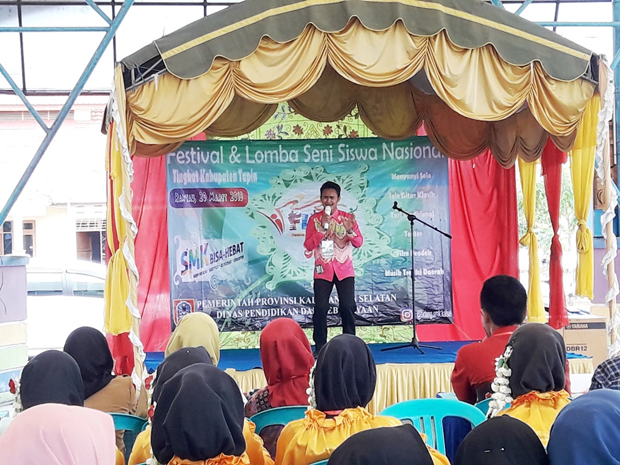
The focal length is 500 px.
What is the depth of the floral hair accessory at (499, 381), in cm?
178.0
